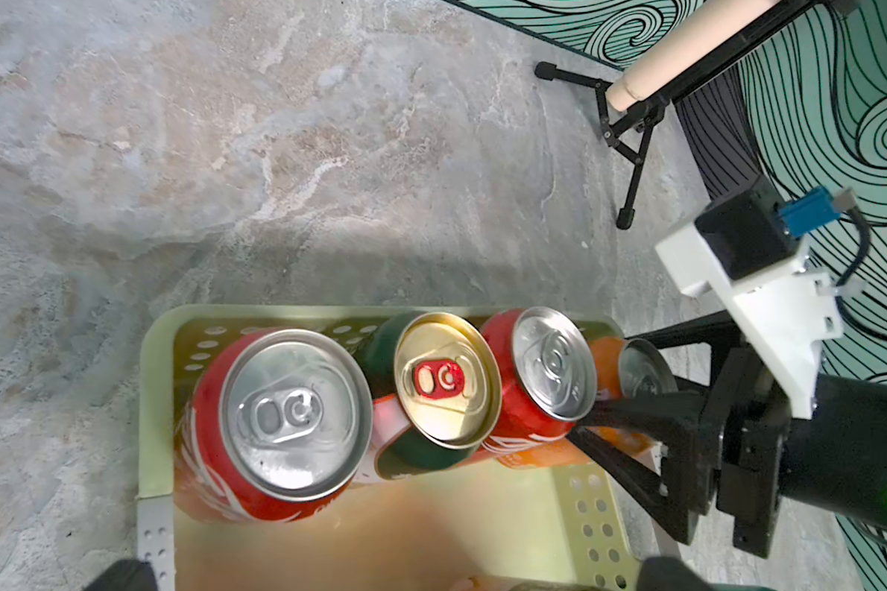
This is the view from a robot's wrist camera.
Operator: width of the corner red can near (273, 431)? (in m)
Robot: 0.065
